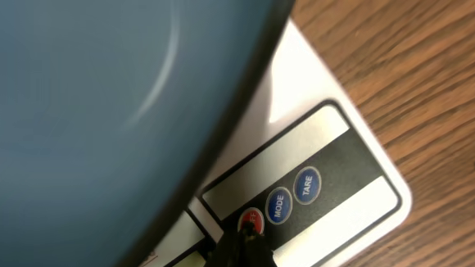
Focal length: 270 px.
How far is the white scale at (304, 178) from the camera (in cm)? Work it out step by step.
Actual span ~ 7.1 cm
Opposite edges: (215, 164), (355, 254)
Span in the image = sqrt((355 - 215)**2 + (254 - 164)**2) = 166 px
Distance = focal length * actual span / span in the image = 270 * 7.1 / 166 = 11.5 cm
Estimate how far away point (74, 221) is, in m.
0.11
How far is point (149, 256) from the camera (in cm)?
11.2
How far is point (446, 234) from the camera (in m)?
0.12
